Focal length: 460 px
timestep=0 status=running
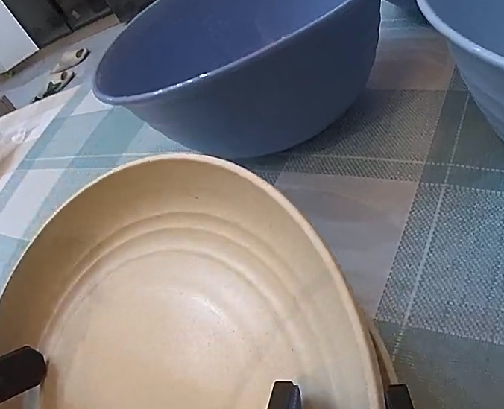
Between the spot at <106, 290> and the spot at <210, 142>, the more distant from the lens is the spot at <210, 142>.
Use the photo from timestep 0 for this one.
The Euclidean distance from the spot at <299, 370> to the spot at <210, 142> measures 14 cm.
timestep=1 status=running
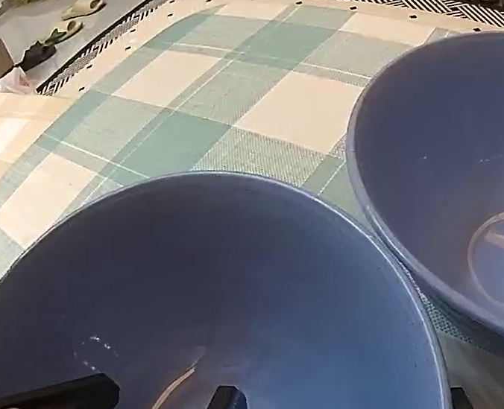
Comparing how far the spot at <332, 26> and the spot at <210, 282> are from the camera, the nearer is the spot at <210, 282>.
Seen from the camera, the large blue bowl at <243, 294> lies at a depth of 18 cm.
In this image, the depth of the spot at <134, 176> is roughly 35 cm.
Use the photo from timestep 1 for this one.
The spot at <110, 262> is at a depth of 18 cm.
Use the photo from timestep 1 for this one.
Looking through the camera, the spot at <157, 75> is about 42 cm away.
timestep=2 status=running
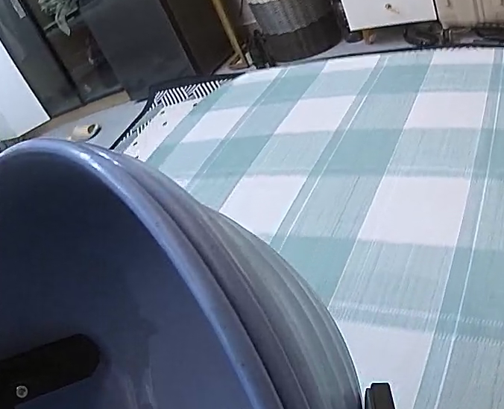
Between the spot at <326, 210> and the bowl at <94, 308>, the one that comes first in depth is the bowl at <94, 308>.
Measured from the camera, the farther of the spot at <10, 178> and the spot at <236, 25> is the spot at <236, 25>.
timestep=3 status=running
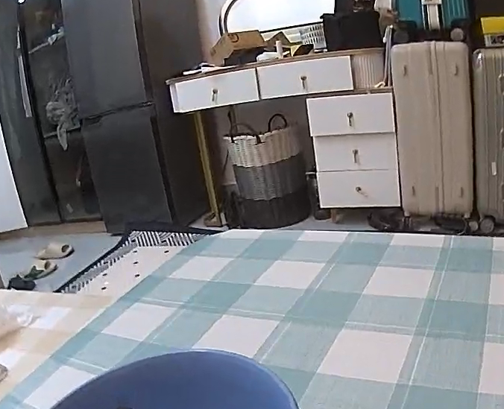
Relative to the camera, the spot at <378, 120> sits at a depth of 184 cm.
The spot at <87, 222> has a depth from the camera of 292 cm.
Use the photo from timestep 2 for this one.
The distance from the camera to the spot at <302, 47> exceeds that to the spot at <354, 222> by 162 cm.
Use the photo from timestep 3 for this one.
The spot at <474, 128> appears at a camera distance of 169 cm.
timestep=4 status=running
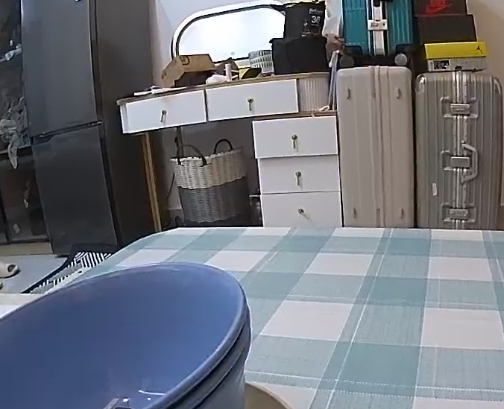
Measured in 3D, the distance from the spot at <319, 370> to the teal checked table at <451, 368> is 11 cm.
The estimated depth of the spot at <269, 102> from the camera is 198 cm.
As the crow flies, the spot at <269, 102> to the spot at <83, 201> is 115 cm.
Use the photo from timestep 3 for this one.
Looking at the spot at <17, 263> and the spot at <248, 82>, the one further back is the spot at <17, 263>.
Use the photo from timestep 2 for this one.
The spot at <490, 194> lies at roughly 33 cm from the camera.
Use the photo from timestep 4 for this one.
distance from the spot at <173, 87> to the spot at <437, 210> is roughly 135 cm
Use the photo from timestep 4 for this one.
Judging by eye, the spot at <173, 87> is 215 cm from the camera.
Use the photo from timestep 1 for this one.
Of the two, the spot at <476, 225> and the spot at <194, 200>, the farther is the spot at <476, 225>.
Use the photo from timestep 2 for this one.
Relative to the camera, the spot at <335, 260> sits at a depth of 35 cm.
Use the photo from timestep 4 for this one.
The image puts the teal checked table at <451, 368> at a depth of 34 cm.
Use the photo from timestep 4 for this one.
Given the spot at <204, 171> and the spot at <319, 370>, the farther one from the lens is the spot at <204, 171>.
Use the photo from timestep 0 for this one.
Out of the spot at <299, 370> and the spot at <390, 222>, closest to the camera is the spot at <299, 370>.
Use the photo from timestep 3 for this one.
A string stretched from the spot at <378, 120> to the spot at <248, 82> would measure 60 cm.
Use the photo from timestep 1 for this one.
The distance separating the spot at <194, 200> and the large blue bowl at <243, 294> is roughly 4 cm.
